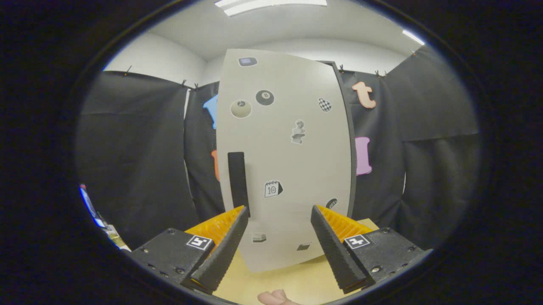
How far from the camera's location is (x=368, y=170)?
848mm

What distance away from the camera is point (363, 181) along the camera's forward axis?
85.9 centimetres

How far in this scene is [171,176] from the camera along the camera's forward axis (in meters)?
0.807

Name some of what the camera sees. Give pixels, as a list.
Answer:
- black billiard ball (264, 98)
- small calendar sticker (272, 189)
- light wooden tabletop (275, 279)
- narrow black vertical handle (238, 179)
- tall pale-grey shoe cabinet door (297, 165)

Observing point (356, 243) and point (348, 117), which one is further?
point (348, 117)

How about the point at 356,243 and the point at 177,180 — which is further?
the point at 177,180

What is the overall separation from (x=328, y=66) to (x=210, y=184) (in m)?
1.095

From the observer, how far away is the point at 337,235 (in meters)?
0.084

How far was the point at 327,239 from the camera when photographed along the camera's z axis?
8.8 centimetres

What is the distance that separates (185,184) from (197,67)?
6.072ft

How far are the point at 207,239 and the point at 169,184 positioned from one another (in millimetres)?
1049

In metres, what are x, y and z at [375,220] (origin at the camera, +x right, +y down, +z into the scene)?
(0.872, 0.670, 0.800)

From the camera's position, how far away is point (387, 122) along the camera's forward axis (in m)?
0.781

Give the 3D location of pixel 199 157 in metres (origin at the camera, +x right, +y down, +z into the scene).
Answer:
(-0.595, 0.028, 0.956)

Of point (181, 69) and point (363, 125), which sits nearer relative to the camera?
point (363, 125)

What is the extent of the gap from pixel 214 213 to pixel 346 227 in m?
1.111

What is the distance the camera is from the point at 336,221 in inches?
4.22

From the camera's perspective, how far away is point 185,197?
880mm
